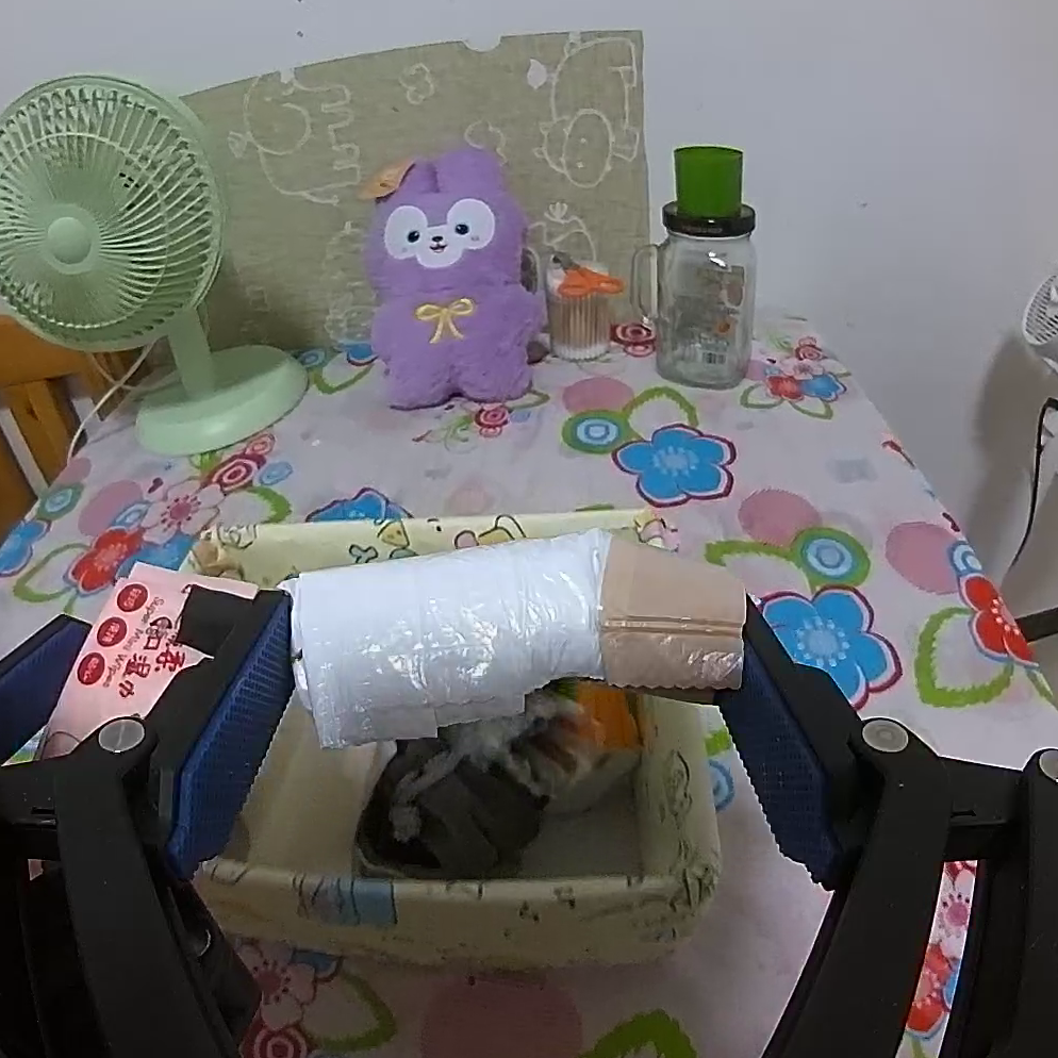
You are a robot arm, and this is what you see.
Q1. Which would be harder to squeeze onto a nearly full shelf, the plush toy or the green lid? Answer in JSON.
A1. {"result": "the plush toy"}

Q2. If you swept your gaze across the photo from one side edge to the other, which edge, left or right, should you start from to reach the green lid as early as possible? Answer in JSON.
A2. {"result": "right"}

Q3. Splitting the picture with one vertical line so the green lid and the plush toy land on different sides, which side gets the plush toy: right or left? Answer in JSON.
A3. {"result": "left"}

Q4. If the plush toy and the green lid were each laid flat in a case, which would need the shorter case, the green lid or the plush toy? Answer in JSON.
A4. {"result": "the green lid"}

